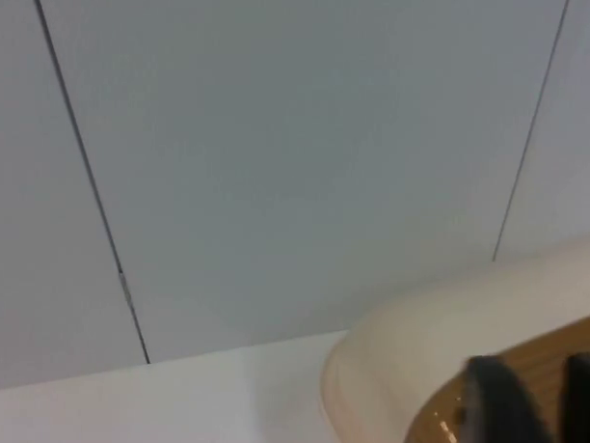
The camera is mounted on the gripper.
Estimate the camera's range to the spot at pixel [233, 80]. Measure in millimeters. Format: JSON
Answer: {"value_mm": 461}
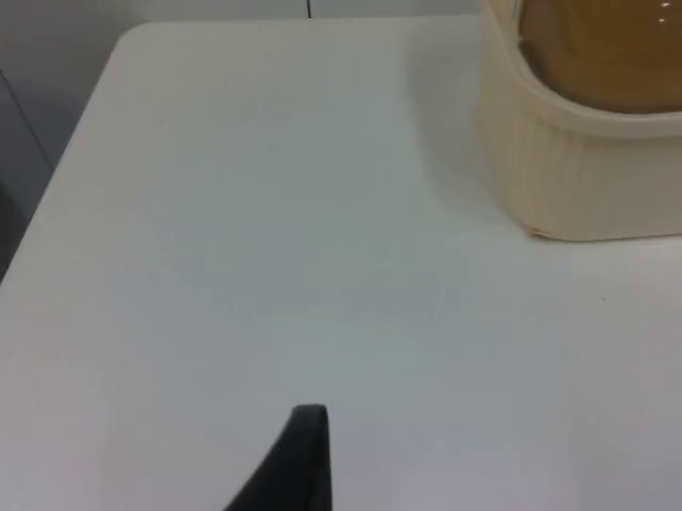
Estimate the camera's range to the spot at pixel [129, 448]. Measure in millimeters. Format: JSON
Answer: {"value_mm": 399}
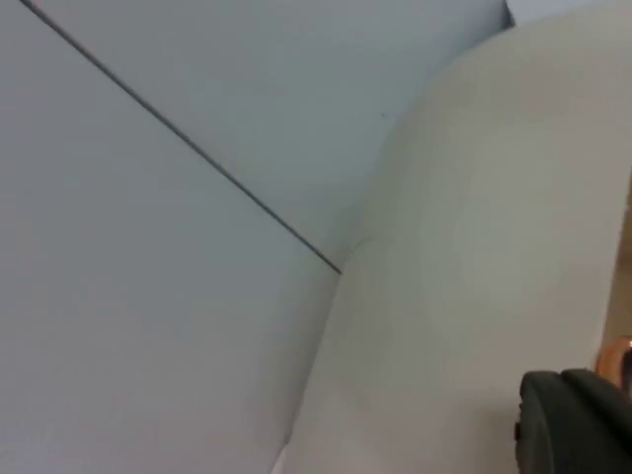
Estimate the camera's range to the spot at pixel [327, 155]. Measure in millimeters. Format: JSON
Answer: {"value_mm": 409}
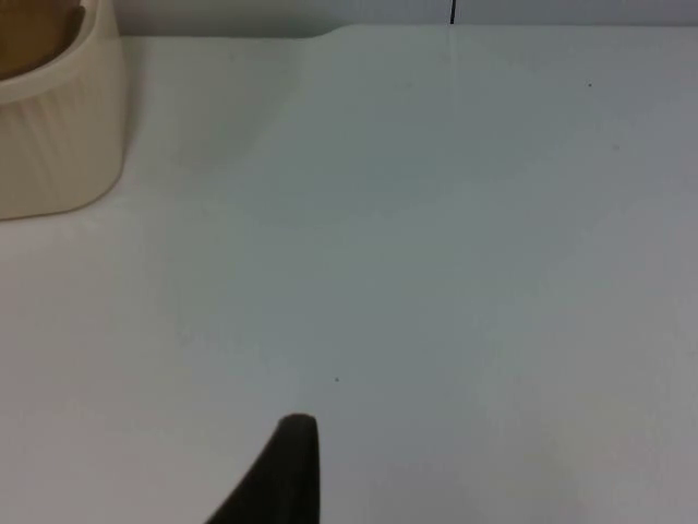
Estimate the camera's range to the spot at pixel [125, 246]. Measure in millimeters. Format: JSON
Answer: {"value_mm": 526}
